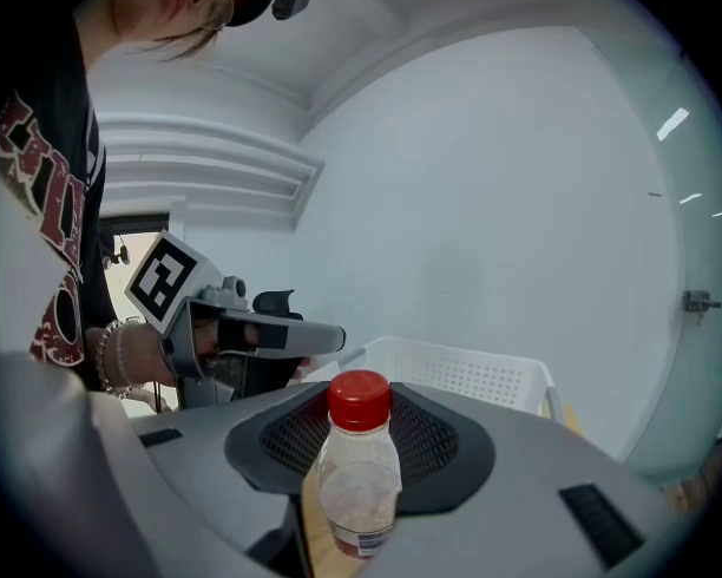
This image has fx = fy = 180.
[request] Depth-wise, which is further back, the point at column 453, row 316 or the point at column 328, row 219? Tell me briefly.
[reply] My answer is the point at column 328, row 219.
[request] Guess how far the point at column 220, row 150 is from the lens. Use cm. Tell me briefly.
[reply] Looks like 80.9 cm.
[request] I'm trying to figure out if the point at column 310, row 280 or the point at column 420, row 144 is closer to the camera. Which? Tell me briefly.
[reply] Looks like the point at column 420, row 144.
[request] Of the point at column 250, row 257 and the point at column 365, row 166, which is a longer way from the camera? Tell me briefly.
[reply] I'd go with the point at column 250, row 257.
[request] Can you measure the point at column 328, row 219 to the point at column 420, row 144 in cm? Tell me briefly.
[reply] I get 77.5 cm.
